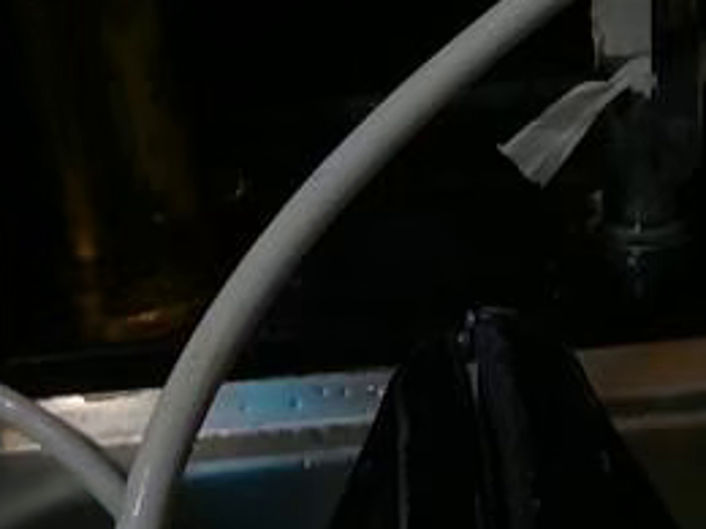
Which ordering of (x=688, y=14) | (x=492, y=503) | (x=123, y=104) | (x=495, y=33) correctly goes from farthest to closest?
(x=123, y=104) → (x=688, y=14) → (x=495, y=33) → (x=492, y=503)

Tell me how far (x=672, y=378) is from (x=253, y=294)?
0.604ft

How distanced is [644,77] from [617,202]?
6.8cm

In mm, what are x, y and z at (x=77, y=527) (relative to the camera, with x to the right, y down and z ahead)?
(-92, 87, 374)

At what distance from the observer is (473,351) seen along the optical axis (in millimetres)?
96

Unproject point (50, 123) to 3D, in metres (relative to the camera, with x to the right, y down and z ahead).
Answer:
(-0.106, -0.050, 0.384)

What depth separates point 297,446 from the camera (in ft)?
1.261

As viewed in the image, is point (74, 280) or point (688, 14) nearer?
point (688, 14)

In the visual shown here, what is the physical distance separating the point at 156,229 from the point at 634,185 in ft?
0.577

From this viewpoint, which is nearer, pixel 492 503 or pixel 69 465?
pixel 492 503

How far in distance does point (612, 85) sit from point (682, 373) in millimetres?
103

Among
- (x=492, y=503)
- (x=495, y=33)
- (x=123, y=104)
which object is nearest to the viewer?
(x=492, y=503)

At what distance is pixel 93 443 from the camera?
1.266ft

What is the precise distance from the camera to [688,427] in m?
0.373

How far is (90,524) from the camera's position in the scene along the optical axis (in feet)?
1.232

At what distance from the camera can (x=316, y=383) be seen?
0.393 metres

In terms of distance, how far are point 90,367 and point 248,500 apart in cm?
7.7

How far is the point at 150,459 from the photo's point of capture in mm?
241

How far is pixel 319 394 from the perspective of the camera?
0.391 metres

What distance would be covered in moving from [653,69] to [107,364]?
219 millimetres

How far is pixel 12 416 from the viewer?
15.23 inches

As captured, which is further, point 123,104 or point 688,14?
point 123,104

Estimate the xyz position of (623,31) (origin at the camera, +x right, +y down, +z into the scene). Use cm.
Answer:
(9.2, -8.0, 36.5)
